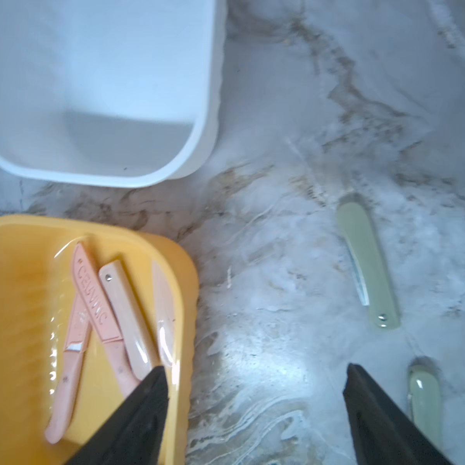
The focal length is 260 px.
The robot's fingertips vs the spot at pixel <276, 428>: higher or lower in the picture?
In the picture, the robot's fingertips appear higher than the spot at pixel <276, 428>.
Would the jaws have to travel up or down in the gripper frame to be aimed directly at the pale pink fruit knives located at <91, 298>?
To aim directly at the pale pink fruit knives located at <91, 298>, the end effector must shift, in its own frame, down.
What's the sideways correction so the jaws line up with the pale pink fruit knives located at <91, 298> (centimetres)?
Should be 14.6 cm left.
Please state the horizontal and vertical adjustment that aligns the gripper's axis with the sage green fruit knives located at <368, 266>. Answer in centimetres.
Aligning the claw with the sage green fruit knives located at <368, 266> in the gripper's frame takes 8.3 cm right and 2.3 cm down.
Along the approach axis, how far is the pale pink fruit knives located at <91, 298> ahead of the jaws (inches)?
Roughly 4.5 in ahead of the tips.
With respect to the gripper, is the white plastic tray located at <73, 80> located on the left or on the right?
Left, that's it.
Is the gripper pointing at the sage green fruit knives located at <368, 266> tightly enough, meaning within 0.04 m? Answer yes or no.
no
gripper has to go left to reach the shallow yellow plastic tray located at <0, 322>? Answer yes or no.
yes
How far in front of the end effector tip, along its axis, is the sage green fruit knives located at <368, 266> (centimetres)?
About 10.6 cm, forward only.
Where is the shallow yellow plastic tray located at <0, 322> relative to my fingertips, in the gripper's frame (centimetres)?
Go 20.6 cm left, 6.4 cm down and 9.0 cm forward.
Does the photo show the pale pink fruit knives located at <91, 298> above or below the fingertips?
The pale pink fruit knives located at <91, 298> appears above the fingertips in the photo.
